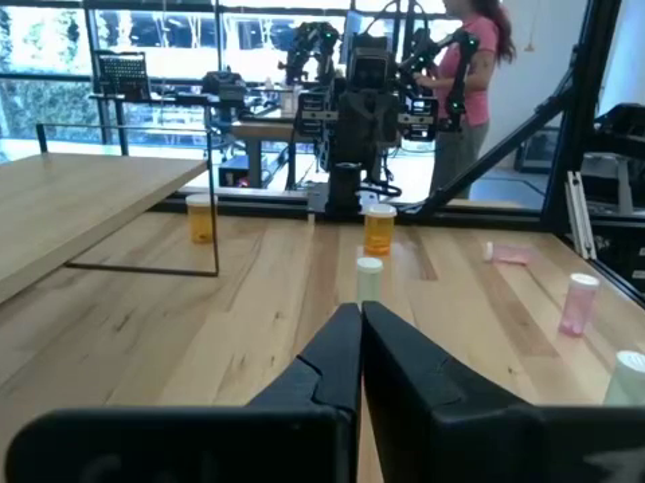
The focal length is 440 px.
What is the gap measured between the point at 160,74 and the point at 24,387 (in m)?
3.897

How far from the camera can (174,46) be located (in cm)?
366.1

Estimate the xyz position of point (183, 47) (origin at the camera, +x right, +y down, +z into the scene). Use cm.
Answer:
(-117.6, -164.1, 366.5)

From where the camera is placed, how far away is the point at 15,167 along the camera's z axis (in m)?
0.421

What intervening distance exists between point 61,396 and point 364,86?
490 millimetres

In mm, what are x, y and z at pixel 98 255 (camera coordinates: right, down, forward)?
(-307, 19, 591)

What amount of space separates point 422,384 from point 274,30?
3964 millimetres

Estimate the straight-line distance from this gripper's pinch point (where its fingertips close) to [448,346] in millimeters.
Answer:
346

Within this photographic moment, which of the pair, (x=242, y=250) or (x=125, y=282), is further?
(x=242, y=250)

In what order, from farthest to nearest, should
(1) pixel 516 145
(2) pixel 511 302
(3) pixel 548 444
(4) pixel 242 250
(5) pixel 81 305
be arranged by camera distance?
1. (1) pixel 516 145
2. (4) pixel 242 250
3. (2) pixel 511 302
4. (5) pixel 81 305
5. (3) pixel 548 444

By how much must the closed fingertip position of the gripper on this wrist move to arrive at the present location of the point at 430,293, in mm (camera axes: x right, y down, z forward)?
(122, 43, 418)

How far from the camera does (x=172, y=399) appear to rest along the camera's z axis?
1.122 feet

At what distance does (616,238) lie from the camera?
741 mm

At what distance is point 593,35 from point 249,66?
3.412 m

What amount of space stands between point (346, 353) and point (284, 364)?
0.329m

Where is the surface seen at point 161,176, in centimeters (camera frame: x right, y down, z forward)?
(-15.1, -6.1, 40.8)

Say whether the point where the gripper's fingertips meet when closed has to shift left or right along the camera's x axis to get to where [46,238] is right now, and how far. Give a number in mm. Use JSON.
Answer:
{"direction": "left", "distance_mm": 173}

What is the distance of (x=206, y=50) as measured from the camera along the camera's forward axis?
367.0 centimetres

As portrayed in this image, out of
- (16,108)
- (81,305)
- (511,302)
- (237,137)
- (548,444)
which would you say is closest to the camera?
(548,444)

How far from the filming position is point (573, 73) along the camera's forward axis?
2.179 ft

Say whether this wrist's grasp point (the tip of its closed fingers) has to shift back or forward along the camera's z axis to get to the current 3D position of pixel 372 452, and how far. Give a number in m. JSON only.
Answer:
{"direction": "forward", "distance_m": 0.189}

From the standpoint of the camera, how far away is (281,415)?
35 millimetres

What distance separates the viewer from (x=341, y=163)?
2.403 ft

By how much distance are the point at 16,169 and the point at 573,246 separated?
753 millimetres

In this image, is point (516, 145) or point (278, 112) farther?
point (278, 112)

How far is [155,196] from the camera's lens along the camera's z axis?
36.3 centimetres

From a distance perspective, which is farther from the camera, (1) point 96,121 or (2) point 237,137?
(1) point 96,121
